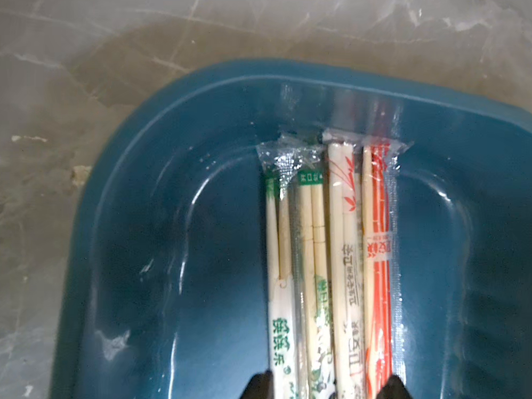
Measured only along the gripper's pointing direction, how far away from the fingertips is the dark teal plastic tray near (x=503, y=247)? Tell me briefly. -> About 6.8 cm along the axis.
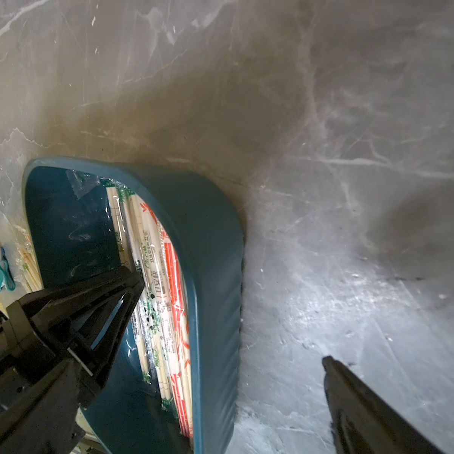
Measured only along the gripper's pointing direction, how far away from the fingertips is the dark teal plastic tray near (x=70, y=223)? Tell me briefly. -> About 13.4 cm along the axis.
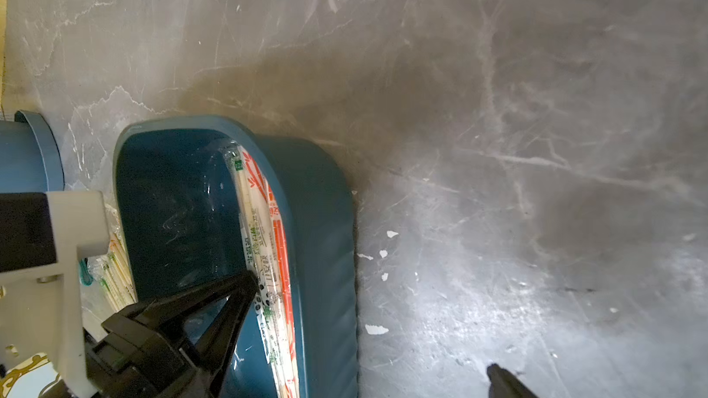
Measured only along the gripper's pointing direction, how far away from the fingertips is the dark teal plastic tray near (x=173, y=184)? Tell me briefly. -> About 15.2 cm along the axis.
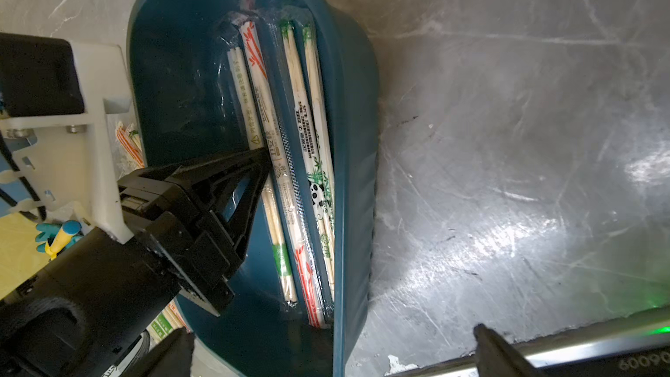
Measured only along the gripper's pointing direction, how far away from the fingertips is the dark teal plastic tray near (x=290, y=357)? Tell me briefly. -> About 8.3 cm along the axis.
